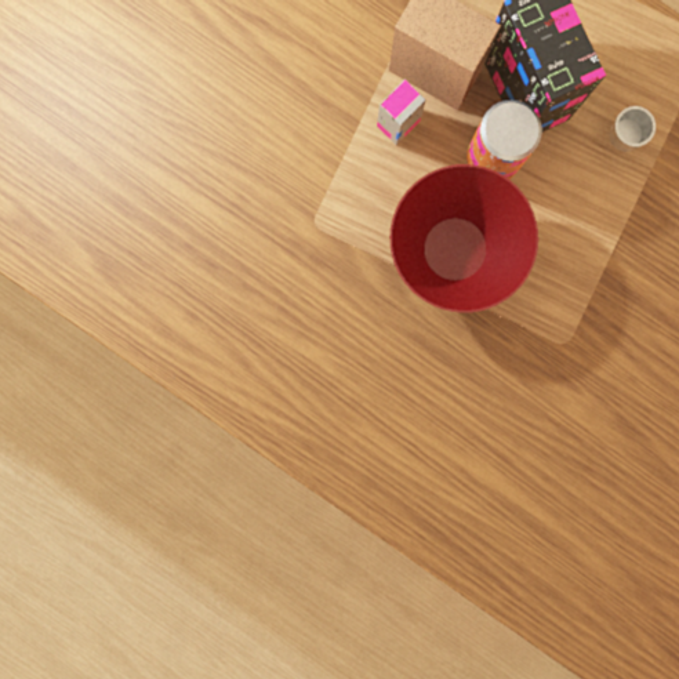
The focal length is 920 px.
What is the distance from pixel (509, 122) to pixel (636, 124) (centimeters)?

About 21 centimeters

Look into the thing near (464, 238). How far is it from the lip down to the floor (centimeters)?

About 8 centimeters

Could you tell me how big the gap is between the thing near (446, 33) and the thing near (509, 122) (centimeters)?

About 4 centimeters

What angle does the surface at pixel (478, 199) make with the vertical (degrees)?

About 30°

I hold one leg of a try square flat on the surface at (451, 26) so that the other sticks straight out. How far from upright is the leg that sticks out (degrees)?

About 0°

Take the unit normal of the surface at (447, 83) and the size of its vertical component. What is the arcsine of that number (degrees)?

About 0°

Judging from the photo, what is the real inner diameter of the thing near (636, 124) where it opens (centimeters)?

About 4 centimeters

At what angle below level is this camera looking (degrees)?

About 87°

